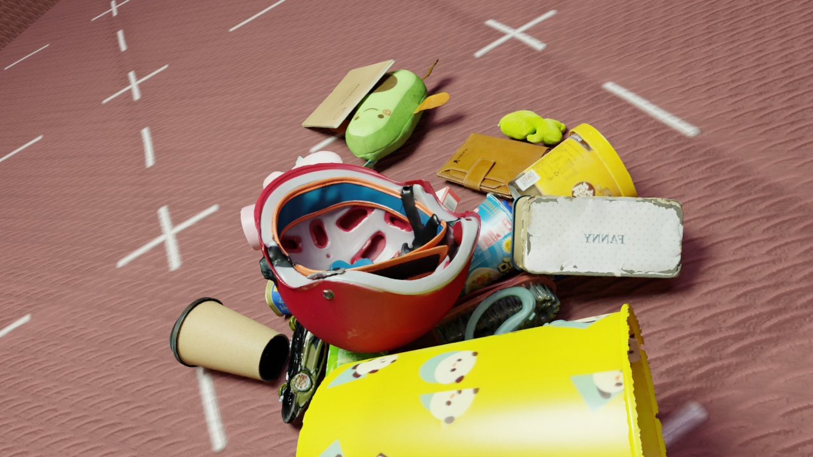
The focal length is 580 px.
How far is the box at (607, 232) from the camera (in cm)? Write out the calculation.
Edge pixels: (513, 232), (683, 237)
Real span across the line of sight ≈ 18.1 cm
Span in pixels = √((683 - 513)² + (237 - 232)²) = 170 px
Depth = focal length · real span / span in pixels = 580 · 18.1 / 170 = 61.8 cm
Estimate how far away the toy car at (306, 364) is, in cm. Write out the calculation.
Edge pixels: (302, 326), (287, 423)
Real span across the line of sight ≈ 11.7 cm
Span in pixels = √((302 - 287)² + (423 - 326)²) = 98 px
Depth = focal length · real span / span in pixels = 580 · 11.7 / 98 = 69.2 cm
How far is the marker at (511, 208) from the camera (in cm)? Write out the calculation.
Edge pixels: (503, 198), (558, 280)
Real span across the line of sight ≈ 12.3 cm
Span in pixels = √((558 - 503)² + (280 - 198)²) = 99 px
Depth = focal length · real span / span in pixels = 580 · 12.3 / 99 = 72.1 cm
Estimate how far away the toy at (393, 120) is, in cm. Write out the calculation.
Edge pixels: (348, 148), (437, 59)
Real span across the line of sight ≈ 20.7 cm
Span in pixels = √((437 - 348)² + (148 - 59)²) = 126 px
Depth = focal length · real span / span in pixels = 580 · 20.7 / 126 = 95.3 cm
